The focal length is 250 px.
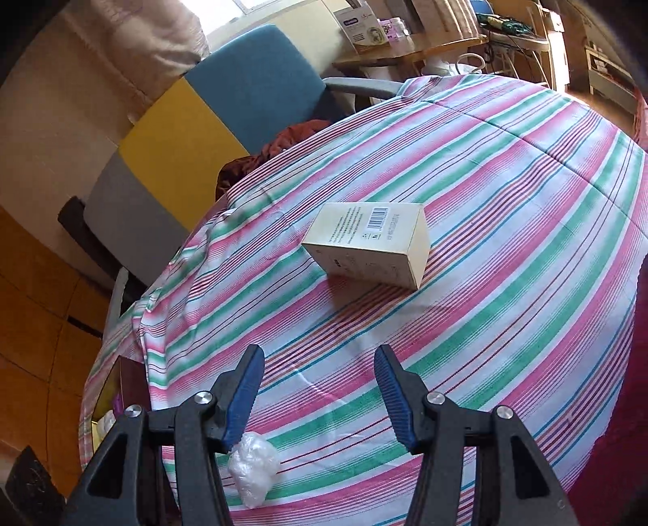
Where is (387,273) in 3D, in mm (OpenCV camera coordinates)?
(56, -7, 195)

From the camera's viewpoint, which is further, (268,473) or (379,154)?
(379,154)

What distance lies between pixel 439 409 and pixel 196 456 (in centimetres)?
7.5

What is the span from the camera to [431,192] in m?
0.236

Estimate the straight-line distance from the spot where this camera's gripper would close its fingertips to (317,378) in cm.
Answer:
8.4

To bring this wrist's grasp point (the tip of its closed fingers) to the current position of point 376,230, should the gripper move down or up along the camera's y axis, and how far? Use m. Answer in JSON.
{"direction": "up", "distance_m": 0.076}

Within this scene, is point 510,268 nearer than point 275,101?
Yes

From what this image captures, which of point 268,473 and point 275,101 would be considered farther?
point 275,101

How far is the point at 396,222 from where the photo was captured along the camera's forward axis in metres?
0.177

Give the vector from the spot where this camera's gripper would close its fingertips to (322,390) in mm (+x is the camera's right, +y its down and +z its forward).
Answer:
(2, 53, 63)

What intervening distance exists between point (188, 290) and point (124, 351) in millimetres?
289

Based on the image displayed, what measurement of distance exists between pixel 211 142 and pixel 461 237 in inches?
33.33

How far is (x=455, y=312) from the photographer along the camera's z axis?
17.0 cm

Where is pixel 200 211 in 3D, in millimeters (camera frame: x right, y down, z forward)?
(-452, -271, 848)

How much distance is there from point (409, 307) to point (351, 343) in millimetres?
56

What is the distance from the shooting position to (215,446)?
6.1 cm

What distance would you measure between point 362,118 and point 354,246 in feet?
1.140

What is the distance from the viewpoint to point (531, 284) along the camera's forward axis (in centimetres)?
14.2

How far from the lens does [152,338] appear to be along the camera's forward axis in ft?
1.173

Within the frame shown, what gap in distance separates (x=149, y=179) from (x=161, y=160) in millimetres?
88

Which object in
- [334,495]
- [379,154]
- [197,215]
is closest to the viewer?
[334,495]

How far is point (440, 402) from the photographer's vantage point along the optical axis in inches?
2.77

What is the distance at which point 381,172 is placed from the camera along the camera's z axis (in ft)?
0.948

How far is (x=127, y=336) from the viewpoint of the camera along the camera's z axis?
0.451 metres

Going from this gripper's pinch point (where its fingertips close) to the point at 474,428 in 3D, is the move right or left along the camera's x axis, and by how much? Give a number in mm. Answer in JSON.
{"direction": "right", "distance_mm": 51}

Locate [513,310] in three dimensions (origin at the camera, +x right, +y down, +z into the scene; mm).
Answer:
(146, 21, 144)

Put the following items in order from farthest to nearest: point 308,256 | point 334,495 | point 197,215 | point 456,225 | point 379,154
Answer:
point 197,215 → point 379,154 → point 308,256 → point 456,225 → point 334,495
